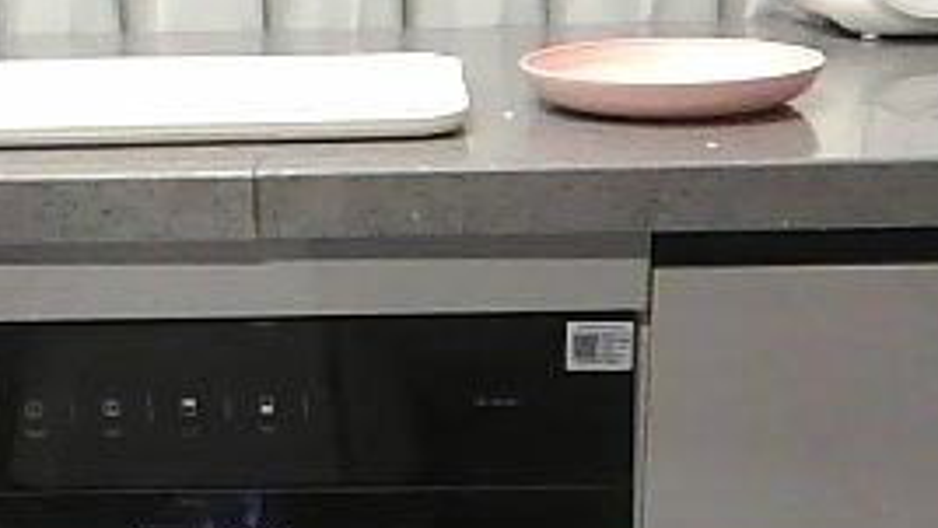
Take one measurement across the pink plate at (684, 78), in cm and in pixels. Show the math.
Actual size ≈ 17.2 cm
Edges: (533, 78), (813, 78)
Apparent size = 813 - 533 = 280 px
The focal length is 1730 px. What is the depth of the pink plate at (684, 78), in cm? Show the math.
Distance from the camera = focal length × actual size / apparent size = 1730 × 17.2 / 280 = 106.3 cm
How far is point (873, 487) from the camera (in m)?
1.041
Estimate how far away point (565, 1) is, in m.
1.574
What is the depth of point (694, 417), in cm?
103.0
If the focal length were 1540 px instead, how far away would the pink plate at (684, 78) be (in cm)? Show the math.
Distance from the camera = focal length × actual size / apparent size = 1540 × 17.2 / 280 = 94.6 cm
